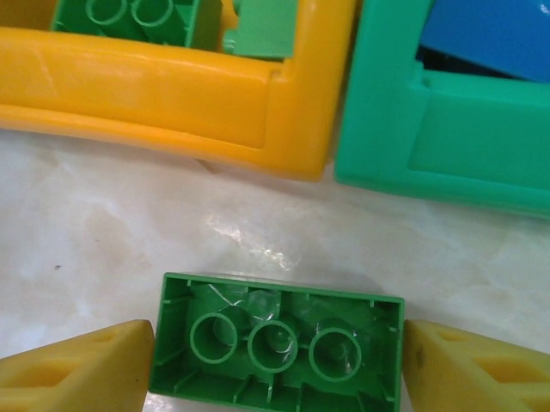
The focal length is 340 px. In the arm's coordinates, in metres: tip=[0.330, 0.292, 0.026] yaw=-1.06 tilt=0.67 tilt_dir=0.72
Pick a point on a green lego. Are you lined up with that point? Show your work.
Green lego: pixel (275, 339)
Spot straight below the gripper: (277, 336)
Offset right in the picture ≈ -0.001 m
Offset up in the picture ≈ -0.002 m
Picture right, in the arm's axes = (cos(yaw), sin(yaw)) = (cos(-1.06), sin(-1.06)) = (0.489, -0.872)
Picture up, in the arm's axes = (-sin(yaw), cos(yaw)) = (0.872, 0.489)
Move = offset right · picture right + offset up · picture up = -0.001 · (0.489, -0.872) + (-0.002) · (0.872, 0.489) = (-0.002, 0.000) m
Target = tip + move = (0.330, 0.292) + (-0.002, 0.000) = (0.328, 0.292) m
Length of the move = √((-0.002)² + 0.000²) = 0.002 m
Lined up (within 0.02 m)? 0.002 < 0.02, so yes
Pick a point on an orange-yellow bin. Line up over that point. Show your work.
Orange-yellow bin: pixel (172, 103)
Spot straight below the gripper: (277, 336)
Offset right in the picture ≈ -0.022 m
Offset up in the picture ≈ 0.059 m
Picture right, in the arm's axes = (cos(yaw), sin(yaw)) = (cos(-1.06), sin(-1.06)) = (0.489, -0.872)
Picture up, in the arm's axes = (-sin(yaw), cos(yaw)) = (0.872, 0.489)
Move = offset right · picture right + offset up · picture up = -0.022 · (0.489, -0.872) + 0.059 · (0.872, 0.489) = (0.041, 0.048) m
Target = tip + move = (0.330, 0.292) + (0.041, 0.048) = (0.371, 0.340) m
Length of the move = √(0.041² + 0.048²) = 0.063 m
Already lined up (within 0.02 m)? 0.063 ≥ 0.02, so no
